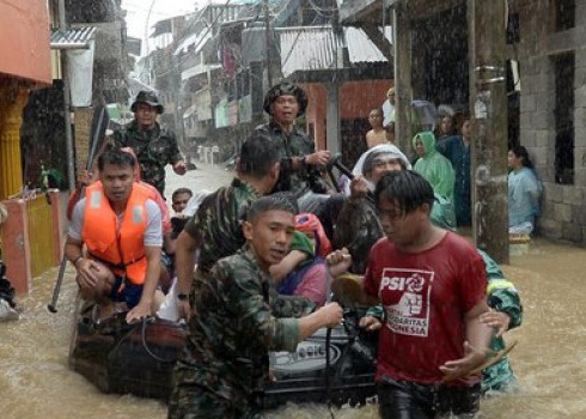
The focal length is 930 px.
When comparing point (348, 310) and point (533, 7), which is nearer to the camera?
point (348, 310)

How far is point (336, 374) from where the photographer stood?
5240 mm

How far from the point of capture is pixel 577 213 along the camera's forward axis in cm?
1219

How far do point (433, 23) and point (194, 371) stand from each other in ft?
53.5

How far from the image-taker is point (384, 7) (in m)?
17.1

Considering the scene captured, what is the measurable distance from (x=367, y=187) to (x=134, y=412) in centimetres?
202

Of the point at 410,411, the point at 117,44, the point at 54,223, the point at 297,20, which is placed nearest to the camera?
the point at 410,411

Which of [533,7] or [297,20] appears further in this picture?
[297,20]

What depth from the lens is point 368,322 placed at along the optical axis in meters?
4.76

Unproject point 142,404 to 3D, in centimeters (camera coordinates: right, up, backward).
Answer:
(-96, -124, -589)

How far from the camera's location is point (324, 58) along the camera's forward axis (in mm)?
24093

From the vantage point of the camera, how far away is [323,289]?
586 centimetres

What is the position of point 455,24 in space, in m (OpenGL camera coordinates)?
(3.26, 3.72, -18.79)

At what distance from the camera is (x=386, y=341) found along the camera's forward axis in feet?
15.7

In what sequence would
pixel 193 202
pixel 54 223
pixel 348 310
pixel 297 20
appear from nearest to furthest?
1. pixel 348 310
2. pixel 193 202
3. pixel 54 223
4. pixel 297 20

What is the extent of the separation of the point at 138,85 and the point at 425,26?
19015mm

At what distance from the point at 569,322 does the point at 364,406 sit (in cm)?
345

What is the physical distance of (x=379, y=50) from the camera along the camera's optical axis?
2229 centimetres

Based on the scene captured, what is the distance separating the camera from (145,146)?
29.2ft

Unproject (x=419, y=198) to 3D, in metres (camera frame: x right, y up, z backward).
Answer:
(0.60, 0.05, -4.44)

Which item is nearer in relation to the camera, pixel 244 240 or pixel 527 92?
pixel 244 240

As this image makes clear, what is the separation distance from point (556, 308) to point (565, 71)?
555 cm

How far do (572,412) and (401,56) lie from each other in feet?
41.3
